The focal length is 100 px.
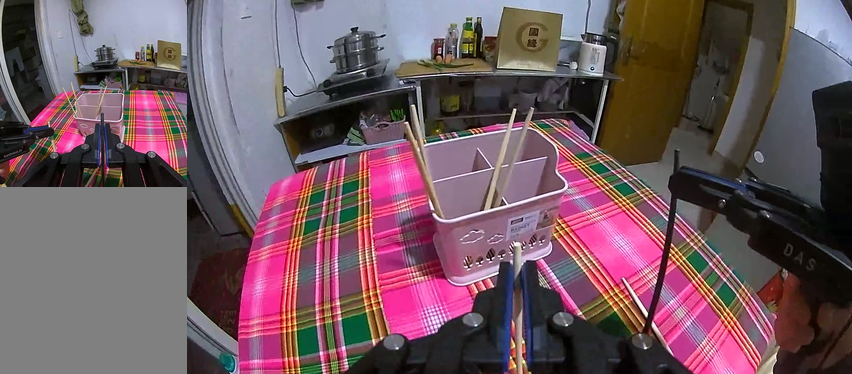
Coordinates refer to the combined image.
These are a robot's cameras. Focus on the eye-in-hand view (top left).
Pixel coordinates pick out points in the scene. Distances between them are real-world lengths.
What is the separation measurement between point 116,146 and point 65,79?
1338 millimetres

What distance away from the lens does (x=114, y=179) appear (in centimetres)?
18.3

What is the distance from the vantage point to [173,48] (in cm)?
72.0

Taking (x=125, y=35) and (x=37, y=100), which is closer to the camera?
(x=125, y=35)

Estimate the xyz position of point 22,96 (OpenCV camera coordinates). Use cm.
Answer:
(-202.6, 3.4, 231.6)

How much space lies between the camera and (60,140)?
0.349 metres

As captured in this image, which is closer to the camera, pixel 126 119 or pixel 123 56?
pixel 126 119

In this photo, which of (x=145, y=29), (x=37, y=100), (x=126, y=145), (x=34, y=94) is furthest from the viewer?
(x=34, y=94)

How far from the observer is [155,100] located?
0.449 meters

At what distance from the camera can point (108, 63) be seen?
3.907 feet

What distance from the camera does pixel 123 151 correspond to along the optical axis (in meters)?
0.067

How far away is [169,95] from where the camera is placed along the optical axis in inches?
17.94

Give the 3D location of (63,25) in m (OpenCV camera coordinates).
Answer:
(-0.433, -0.961, 1.117)

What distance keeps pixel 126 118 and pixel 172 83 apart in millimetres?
1263

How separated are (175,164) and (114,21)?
1736 mm

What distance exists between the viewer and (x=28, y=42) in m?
2.167

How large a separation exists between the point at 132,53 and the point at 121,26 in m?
0.486
